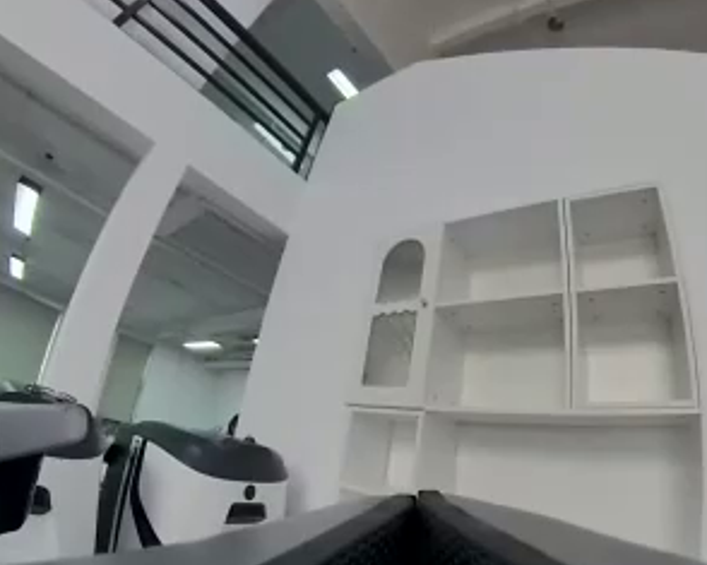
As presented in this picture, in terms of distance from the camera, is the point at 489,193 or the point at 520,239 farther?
the point at 489,193

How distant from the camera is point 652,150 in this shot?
102.1 centimetres

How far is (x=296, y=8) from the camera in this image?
373.3 cm

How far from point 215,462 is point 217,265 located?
8.588ft

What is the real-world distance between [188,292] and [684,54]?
493.0cm

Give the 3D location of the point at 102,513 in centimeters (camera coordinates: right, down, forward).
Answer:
(-93.7, 79.1, 106.0)

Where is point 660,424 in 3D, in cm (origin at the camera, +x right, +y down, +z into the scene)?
(76.8, 35.5, 67.6)

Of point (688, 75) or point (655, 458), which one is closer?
point (655, 458)

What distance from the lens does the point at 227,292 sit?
403.1cm

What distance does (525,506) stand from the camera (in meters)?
0.84

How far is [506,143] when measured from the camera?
4.950 ft

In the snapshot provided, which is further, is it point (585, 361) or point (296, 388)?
point (296, 388)

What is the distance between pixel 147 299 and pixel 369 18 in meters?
4.58

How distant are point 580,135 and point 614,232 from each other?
0.55 meters

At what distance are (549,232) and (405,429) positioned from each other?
2.766ft

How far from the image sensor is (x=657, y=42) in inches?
114.84

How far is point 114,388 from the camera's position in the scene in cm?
583.7

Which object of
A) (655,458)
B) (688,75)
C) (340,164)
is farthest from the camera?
(340,164)

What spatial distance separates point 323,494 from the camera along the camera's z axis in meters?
1.30

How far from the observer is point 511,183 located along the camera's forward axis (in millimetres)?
1381

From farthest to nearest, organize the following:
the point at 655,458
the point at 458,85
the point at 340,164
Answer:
the point at 340,164 > the point at 458,85 > the point at 655,458

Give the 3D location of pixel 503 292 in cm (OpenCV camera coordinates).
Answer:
(52.2, 2.9, 119.3)

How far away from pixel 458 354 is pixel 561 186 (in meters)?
0.76
